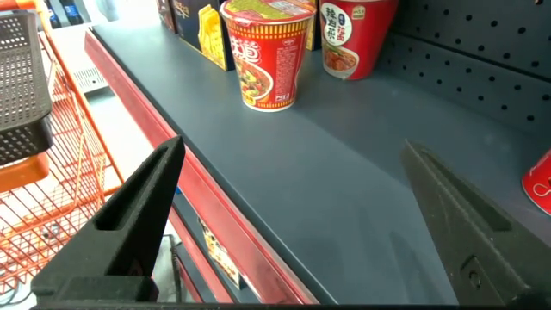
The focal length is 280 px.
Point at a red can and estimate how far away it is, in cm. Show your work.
Pixel: (356, 20)
Edge pixels: (322, 40), (383, 40)
Apparent size = 383 - 322 = 61 px
Physical size ≈ 8.1 cm
Distance = focal length * physical size / apparent size = 280 * 8.1 / 61 = 37.2 cm
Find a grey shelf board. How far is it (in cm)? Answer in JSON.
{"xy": [301, 163], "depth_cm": 28.3}
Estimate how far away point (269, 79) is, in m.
0.314
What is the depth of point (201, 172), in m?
0.277
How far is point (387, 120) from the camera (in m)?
0.325
